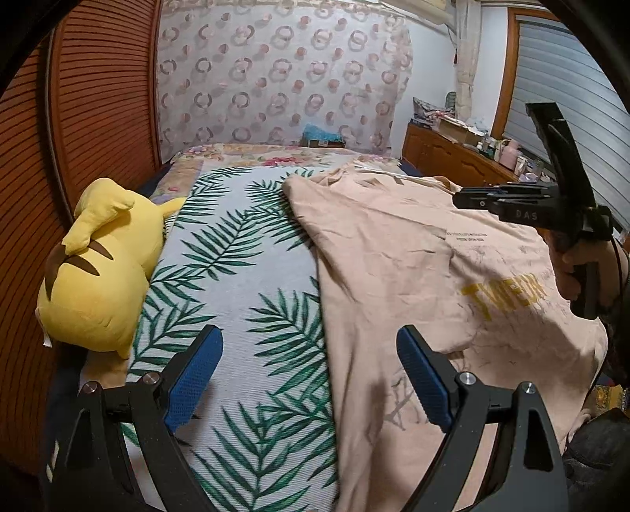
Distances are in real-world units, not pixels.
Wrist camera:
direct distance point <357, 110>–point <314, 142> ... 0.5 metres
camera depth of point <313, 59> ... 1.5 metres
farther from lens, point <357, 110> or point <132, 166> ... Point <357, 110>
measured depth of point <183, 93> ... 1.4 metres
